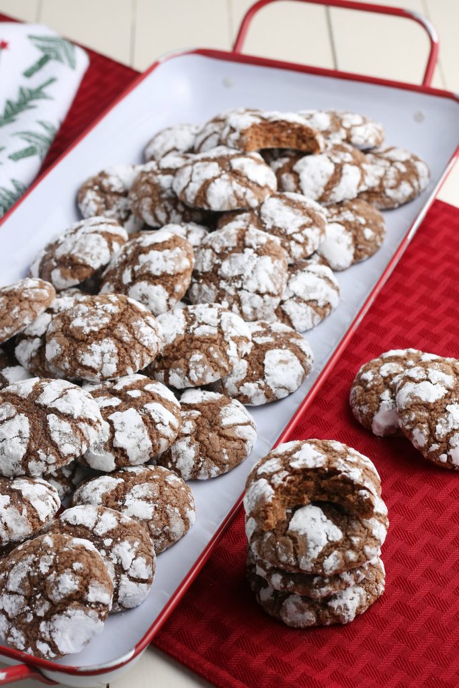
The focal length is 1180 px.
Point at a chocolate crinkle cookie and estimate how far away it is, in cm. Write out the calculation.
Pixel: (259, 131)
Opposite edges: (199, 131), (321, 135)
Apparent size = sqrt((321 - 199)^2 + (135 - 131)^2) = 122 px
Physical size: about 6.9 cm
Depth = focal length * physical size / apparent size = 1180 * 6.9 / 122 = 66.7 cm
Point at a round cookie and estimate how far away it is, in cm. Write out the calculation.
Pixel: (311, 481)
Opposite edges: (246, 486), (378, 476)
Apparent size = sqrt((378 - 246)^2 + (486 - 476)^2) = 132 px
Physical size: about 5.5 cm
Depth = focal length * physical size / apparent size = 1180 * 5.5 / 132 = 49.2 cm
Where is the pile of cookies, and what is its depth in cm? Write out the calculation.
Pixel: (314, 533)
Opposite edges: (312, 439), (317, 625)
Apparent size = sqrt((317 - 312)^2 + (625 - 439)^2) = 186 px
Physical size: about 7.8 cm
Depth = focal length * physical size / apparent size = 1180 * 7.8 / 186 = 49.5 cm
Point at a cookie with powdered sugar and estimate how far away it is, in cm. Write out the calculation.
Pixel: (318, 609)
Opposite edges: (259, 603), (382, 594)
Apparent size = sqrt((382 - 259)^2 + (603 - 594)^2) = 123 px
Physical size: about 5.4 cm
Depth = focal length * physical size / apparent size = 1180 * 5.4 / 123 = 51.8 cm
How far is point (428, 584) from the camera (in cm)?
53.5
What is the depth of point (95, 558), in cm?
49.2
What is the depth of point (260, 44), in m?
0.993
